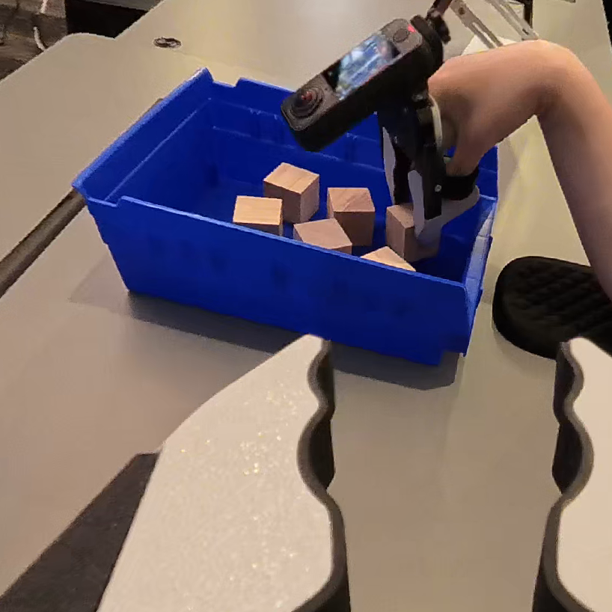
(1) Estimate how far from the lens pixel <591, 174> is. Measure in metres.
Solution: 0.457 m or so.
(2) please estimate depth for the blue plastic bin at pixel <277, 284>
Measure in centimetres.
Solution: It's roughly 47.8 cm from the lens.
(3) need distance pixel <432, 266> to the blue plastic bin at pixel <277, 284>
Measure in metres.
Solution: Just about 0.173 m.
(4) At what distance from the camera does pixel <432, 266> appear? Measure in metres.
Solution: About 0.576 m from the camera.
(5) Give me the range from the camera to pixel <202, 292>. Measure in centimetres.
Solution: 51.7 cm, roughly.
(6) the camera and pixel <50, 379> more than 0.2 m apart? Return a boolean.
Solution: true
